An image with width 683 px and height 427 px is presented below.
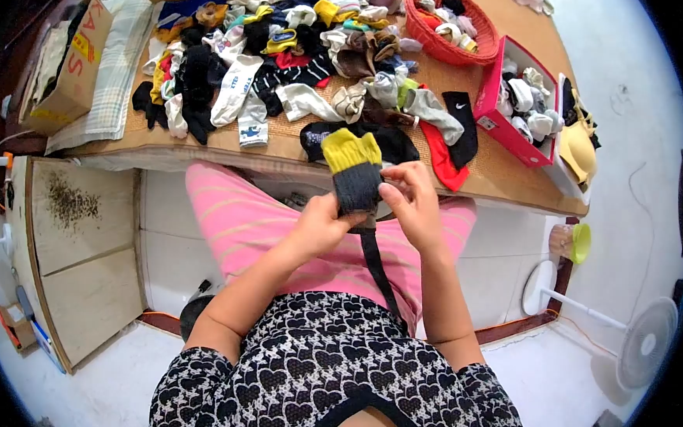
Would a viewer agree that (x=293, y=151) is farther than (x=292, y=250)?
Yes

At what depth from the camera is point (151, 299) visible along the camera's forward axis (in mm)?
917

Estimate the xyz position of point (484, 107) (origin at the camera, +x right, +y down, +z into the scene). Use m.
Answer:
(0.352, -0.251, 0.465)

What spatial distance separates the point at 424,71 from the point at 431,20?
6.31 inches

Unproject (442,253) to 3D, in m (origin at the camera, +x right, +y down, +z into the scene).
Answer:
(0.135, 0.054, 0.298)

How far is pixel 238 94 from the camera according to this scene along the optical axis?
0.432 meters

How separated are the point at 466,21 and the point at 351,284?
75.2 centimetres

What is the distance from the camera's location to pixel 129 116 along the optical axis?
0.418m

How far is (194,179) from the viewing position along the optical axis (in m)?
0.469

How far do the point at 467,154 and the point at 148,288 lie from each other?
1.472m

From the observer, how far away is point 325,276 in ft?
1.270

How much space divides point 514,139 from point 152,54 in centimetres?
100.3

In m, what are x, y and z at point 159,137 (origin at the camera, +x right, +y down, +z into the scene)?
(-0.432, -0.177, 0.430)

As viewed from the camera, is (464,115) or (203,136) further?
(464,115)

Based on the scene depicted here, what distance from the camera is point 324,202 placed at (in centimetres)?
31.5

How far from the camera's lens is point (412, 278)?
0.459 m

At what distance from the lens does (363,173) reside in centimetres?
31.4

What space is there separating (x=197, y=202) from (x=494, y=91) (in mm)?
737

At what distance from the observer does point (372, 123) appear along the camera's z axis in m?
0.489

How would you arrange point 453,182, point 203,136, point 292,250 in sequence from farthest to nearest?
point 453,182 > point 203,136 > point 292,250

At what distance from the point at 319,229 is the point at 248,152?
11.07 inches

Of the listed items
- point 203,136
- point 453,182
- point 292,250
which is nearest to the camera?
point 292,250
